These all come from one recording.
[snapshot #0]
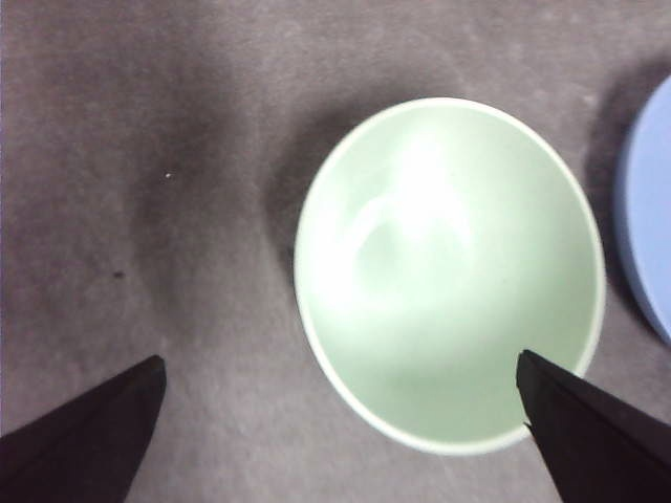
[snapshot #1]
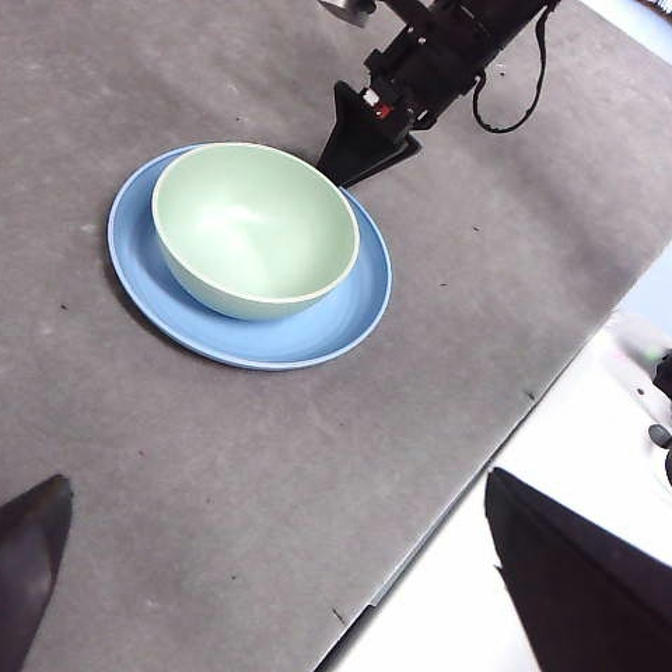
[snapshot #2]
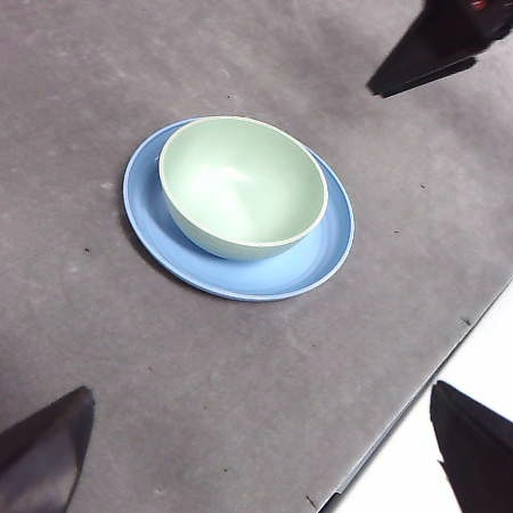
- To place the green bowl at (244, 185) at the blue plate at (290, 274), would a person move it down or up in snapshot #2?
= down
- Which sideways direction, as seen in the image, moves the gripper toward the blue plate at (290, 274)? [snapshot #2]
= right
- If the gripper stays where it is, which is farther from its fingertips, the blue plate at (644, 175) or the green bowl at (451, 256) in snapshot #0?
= blue plate
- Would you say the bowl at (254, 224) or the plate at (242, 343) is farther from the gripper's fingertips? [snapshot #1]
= bowl
